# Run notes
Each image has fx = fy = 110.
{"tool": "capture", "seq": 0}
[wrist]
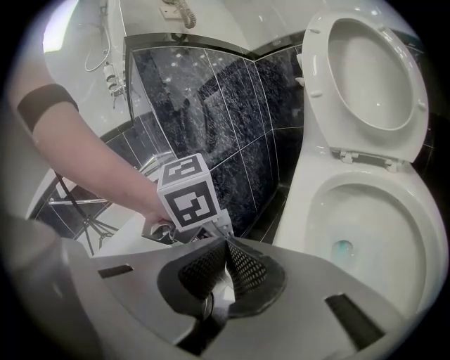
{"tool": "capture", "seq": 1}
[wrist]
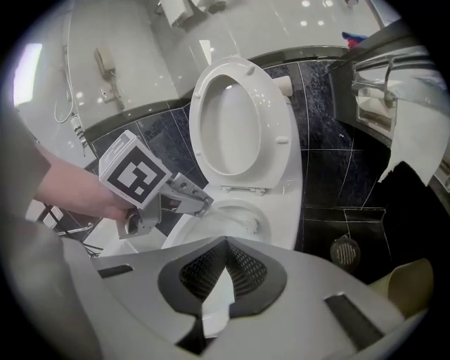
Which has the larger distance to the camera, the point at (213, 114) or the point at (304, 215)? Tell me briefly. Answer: The point at (304, 215) is deeper.
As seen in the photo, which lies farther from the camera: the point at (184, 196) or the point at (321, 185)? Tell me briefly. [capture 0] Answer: The more distant is the point at (321, 185).
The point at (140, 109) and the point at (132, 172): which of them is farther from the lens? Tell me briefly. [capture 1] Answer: The point at (140, 109) is deeper.
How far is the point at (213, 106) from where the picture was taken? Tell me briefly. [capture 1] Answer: 31.9 cm, roughly.
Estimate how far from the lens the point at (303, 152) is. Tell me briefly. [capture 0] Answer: 31.2 cm or so.
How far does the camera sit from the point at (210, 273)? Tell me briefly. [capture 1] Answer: Approximately 7.4 cm.
